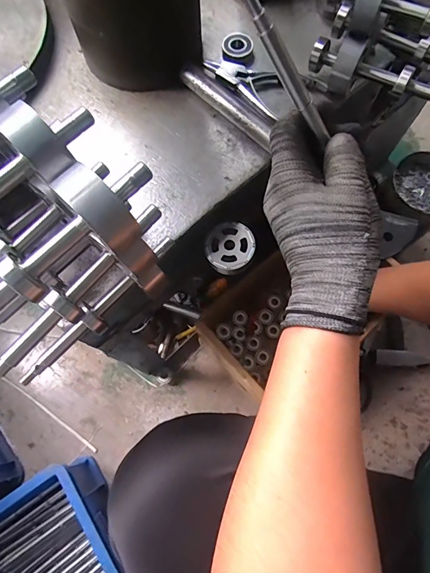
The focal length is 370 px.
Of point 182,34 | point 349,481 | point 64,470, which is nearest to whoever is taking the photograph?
point 349,481

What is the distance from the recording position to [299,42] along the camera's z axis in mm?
440

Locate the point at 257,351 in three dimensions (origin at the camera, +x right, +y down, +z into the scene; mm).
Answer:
(83, 128, 729)

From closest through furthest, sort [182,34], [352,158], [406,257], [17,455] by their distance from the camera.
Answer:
[352,158] < [182,34] < [17,455] < [406,257]

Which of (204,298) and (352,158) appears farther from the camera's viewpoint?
(204,298)

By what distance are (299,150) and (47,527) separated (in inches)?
27.05

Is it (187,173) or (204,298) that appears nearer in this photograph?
(187,173)

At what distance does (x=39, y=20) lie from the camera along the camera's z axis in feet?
1.335

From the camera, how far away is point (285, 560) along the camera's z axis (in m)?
0.204

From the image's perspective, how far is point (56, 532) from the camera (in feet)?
1.998

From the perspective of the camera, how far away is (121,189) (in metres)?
0.207

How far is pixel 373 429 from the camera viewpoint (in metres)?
0.713

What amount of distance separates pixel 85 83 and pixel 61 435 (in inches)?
24.58

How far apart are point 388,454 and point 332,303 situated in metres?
0.599

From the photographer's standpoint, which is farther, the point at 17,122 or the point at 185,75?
the point at 185,75

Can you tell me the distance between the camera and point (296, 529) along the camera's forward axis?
0.210 m

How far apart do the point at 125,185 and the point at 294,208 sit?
113 mm

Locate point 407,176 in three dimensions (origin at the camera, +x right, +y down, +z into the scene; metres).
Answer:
(0.348, -0.200, 0.671)

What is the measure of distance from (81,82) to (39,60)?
5.8 cm

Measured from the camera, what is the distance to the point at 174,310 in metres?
0.729

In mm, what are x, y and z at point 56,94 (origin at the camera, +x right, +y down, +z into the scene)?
(-172, -209, 403)

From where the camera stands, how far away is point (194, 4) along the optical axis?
371 millimetres

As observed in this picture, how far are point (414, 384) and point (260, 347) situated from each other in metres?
0.316
